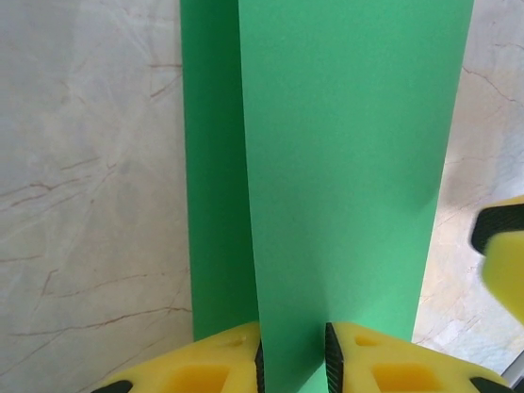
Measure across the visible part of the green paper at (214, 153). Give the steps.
Physical size ≈ 1.3 cm
Edges: (186, 155), (244, 152)
Apparent size = √((244 − 186)² + (155 − 152)²) = 58 px
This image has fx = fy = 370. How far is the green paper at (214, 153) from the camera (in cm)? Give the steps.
Distance = focal length × physical size ÷ apparent size = 370 × 1.3 ÷ 58 = 8.3 cm
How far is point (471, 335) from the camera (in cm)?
22.1
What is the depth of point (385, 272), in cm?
12.9
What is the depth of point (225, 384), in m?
0.061
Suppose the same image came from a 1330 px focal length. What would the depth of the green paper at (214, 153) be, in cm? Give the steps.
Distance = focal length × physical size ÷ apparent size = 1330 × 1.3 ÷ 58 = 29.8 cm
